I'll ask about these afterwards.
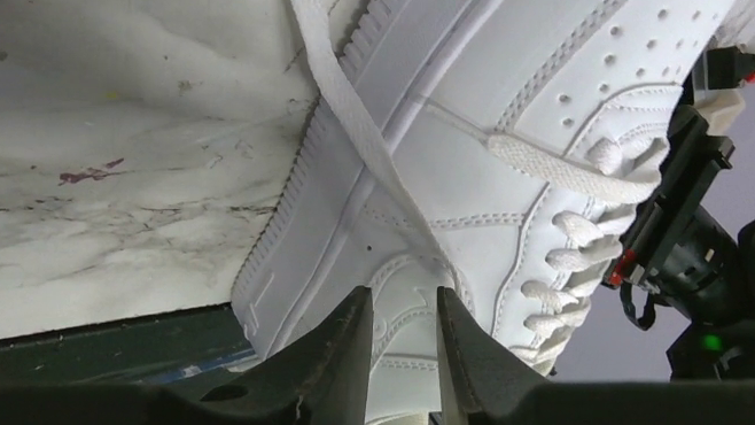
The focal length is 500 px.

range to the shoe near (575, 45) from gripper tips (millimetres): 81
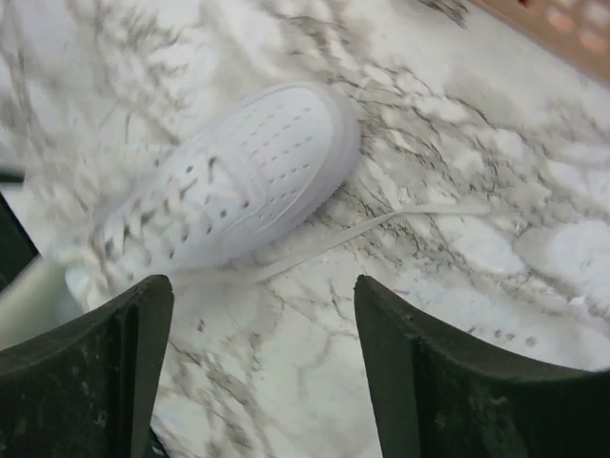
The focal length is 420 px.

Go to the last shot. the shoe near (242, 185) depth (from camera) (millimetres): 243
